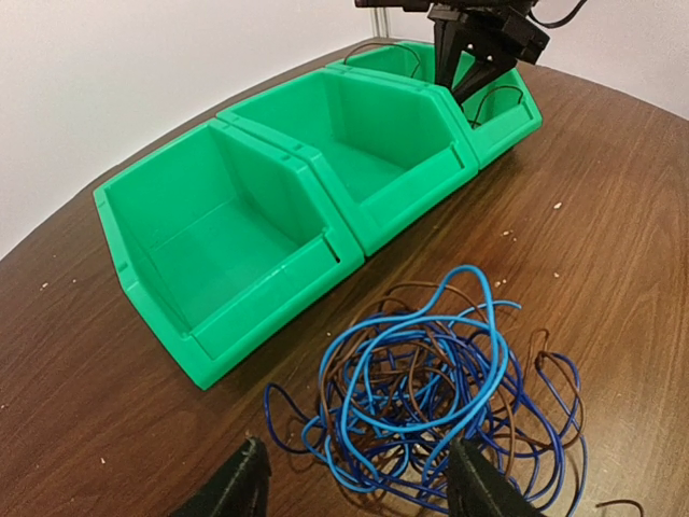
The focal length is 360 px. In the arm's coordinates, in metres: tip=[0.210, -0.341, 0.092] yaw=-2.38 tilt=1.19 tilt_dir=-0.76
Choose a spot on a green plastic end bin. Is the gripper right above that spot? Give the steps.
Green plastic end bin: at (228, 237)
Spot straight below the gripper: (377, 495)
Error right in the image ≈ -0.114 m
Error up in the image ≈ 0.188 m
Image right, in the arm's axes = (cos(yaw), sin(yaw)) = (cos(-2.38), sin(-2.38)) = (-0.724, -0.690)
Image up, in the arm's axes = (-sin(yaw), cos(yaw)) = (0.690, -0.724)
Move = error right × image right + error up × image up = -0.114 × (-0.724, -0.690) + 0.188 × (0.690, -0.724) = (0.212, -0.057) m
New position = tip + move = (0.210, -0.341) + (0.212, -0.057) = (0.422, -0.398) m
Length of the move = √(0.212² + (-0.057)²) = 0.220 m
Lined up (within 0.02 m)? 0.220 ≥ 0.02, so no
